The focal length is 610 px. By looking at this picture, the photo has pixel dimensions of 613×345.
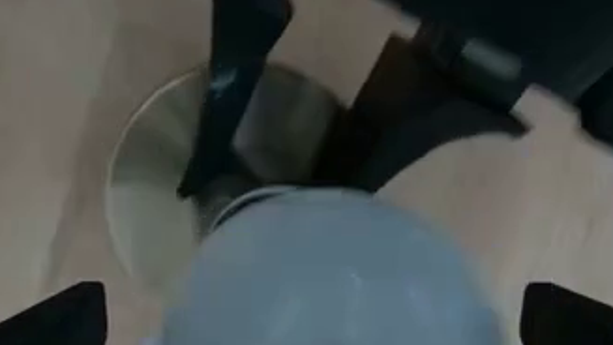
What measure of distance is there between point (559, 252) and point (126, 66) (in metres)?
0.239

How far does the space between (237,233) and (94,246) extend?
19.3 centimetres

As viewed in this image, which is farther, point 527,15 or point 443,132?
point 443,132

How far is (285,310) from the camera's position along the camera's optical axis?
3.54 inches

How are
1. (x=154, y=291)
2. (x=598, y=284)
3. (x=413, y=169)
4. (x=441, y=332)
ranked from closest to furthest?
(x=441, y=332) → (x=154, y=291) → (x=413, y=169) → (x=598, y=284)

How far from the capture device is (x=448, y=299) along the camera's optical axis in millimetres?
95

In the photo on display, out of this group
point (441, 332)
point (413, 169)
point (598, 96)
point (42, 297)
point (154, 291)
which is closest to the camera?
point (441, 332)

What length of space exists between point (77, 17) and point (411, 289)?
0.218m

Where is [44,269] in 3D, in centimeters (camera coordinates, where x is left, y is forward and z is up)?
(11.9, 26.6, -4.4)

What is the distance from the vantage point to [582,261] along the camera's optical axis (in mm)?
335

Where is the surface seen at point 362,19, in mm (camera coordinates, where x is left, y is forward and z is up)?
(-25, 290, 71)

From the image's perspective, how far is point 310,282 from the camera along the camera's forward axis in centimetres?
9.1

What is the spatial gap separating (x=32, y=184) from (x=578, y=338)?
0.234m

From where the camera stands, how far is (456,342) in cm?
9.3

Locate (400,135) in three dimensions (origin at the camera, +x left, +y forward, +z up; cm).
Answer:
(-2.6, 17.6, 1.0)

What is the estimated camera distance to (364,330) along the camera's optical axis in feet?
0.296

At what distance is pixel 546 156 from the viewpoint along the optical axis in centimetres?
32.2

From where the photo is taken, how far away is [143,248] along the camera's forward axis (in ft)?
0.702

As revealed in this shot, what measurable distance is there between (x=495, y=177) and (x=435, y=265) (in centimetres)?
23.2

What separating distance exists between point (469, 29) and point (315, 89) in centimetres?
10.7

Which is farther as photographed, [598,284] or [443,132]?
[598,284]

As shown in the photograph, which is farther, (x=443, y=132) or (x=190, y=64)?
(x=190, y=64)

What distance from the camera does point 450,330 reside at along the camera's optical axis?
9.3cm
